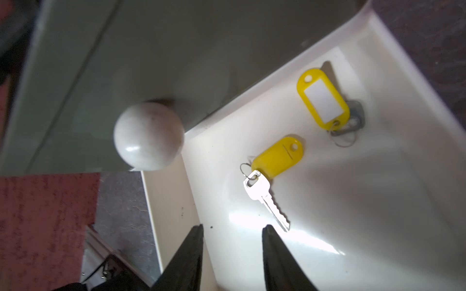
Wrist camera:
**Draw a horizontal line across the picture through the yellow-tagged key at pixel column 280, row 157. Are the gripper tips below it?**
Yes.

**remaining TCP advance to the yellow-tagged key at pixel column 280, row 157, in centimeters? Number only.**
5.7

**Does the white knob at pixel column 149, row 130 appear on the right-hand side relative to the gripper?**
No.

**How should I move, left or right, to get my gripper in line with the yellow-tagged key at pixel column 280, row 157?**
right

